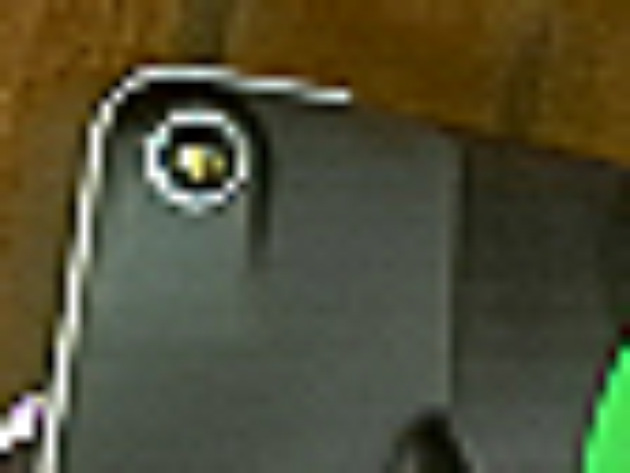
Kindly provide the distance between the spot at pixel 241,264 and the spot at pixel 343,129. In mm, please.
107 mm
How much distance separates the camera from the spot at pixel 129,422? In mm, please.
545 mm
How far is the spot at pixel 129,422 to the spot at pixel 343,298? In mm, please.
135 mm
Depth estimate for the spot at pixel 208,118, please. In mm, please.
583 mm
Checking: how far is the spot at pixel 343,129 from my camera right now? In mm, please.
622 mm
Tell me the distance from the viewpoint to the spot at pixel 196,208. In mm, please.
575 mm
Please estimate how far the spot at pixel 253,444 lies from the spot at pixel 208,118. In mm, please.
181 mm
